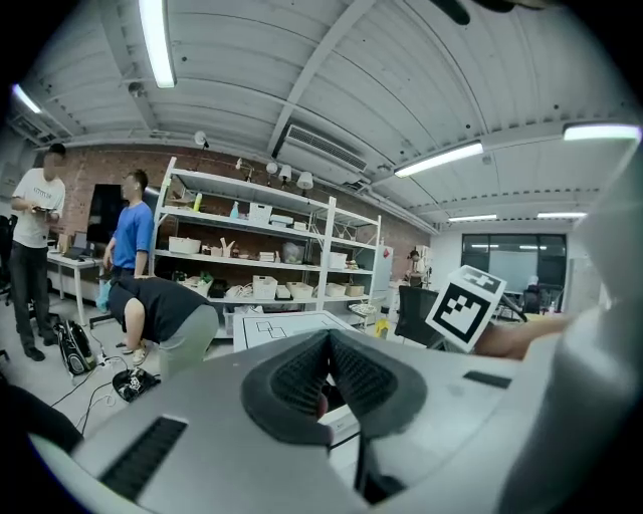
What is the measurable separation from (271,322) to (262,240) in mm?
1700

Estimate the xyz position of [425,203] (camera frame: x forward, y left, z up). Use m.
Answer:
(3.327, -2.573, 1.362)

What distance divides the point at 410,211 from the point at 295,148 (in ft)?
11.158

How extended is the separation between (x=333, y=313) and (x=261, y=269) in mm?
1425

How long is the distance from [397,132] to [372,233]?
2.051m

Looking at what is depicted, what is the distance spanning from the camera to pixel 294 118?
1547 mm

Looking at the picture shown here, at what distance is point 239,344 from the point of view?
0.491 metres

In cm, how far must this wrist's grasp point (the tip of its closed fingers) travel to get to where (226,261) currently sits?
170.3

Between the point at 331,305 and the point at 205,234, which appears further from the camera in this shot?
the point at 331,305

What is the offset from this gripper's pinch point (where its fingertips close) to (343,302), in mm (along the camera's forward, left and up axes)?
(2707, -353, -829)

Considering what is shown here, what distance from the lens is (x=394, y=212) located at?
3.345m

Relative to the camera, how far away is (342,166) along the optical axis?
84.30 inches

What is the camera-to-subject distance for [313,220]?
2.460 metres

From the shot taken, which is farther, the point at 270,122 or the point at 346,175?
the point at 346,175

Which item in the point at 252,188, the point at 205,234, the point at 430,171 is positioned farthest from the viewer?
the point at 430,171

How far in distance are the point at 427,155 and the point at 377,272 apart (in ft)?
6.679

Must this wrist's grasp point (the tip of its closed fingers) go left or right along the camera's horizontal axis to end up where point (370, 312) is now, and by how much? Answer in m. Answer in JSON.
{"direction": "right", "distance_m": 0.654}

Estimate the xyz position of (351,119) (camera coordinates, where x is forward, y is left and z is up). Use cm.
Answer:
(149.1, -33.4, 170.3)

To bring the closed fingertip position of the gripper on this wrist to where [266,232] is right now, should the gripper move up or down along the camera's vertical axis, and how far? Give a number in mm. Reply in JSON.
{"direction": "up", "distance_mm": 400}

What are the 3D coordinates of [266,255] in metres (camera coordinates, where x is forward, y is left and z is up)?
(1.687, 0.663, 0.014)

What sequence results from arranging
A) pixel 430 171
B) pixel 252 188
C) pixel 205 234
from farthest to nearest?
pixel 430 171, pixel 205 234, pixel 252 188

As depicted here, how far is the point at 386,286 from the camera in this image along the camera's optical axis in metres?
2.729

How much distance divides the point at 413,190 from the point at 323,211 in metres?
2.255

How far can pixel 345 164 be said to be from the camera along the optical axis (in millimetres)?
2112

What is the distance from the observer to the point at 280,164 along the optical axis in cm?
210.1

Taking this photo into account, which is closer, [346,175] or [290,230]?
[290,230]

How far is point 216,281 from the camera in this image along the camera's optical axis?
1.591m
